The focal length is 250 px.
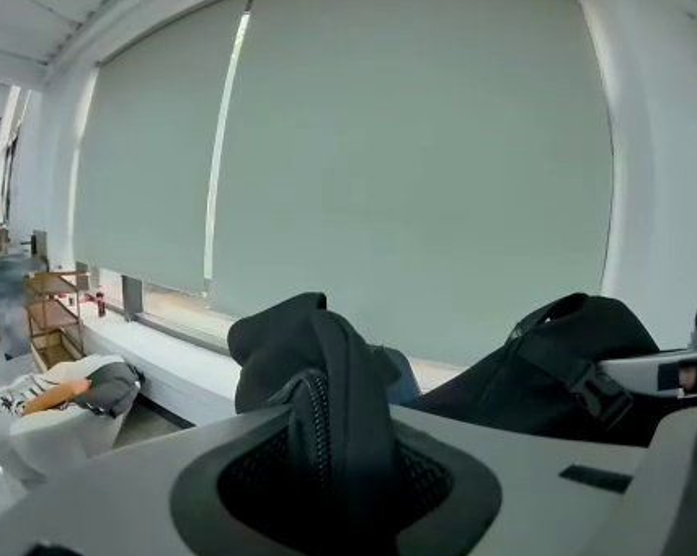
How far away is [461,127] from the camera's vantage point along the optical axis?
0.82m

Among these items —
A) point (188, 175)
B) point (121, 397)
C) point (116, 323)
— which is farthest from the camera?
point (116, 323)

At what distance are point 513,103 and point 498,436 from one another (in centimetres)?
117.7

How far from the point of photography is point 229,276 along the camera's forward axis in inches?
42.01

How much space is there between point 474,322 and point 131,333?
188.8 cm

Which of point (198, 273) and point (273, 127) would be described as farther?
point (198, 273)

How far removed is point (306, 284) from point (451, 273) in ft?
1.87

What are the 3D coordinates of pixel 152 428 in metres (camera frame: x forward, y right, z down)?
(0.967, -1.049, 0.824)

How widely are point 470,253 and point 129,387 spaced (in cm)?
154.9

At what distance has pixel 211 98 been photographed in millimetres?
980

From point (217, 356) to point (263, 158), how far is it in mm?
1057

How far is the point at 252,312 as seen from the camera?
106.7 centimetres

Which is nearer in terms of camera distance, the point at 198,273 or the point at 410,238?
the point at 410,238

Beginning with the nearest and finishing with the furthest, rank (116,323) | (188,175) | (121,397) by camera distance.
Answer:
(121,397)
(188,175)
(116,323)

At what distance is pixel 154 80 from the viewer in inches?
40.53

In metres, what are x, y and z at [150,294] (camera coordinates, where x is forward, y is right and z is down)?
(1.459, -1.422, 0.113)

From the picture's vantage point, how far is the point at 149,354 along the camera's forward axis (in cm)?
106.2

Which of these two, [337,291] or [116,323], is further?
[116,323]

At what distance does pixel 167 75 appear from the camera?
39.75 inches

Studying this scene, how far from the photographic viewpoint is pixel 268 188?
98.4 centimetres

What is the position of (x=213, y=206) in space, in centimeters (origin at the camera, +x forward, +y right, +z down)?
(104.2, -63.6, -34.7)

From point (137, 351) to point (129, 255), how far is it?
60.7cm

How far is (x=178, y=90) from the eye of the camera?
1.01 meters
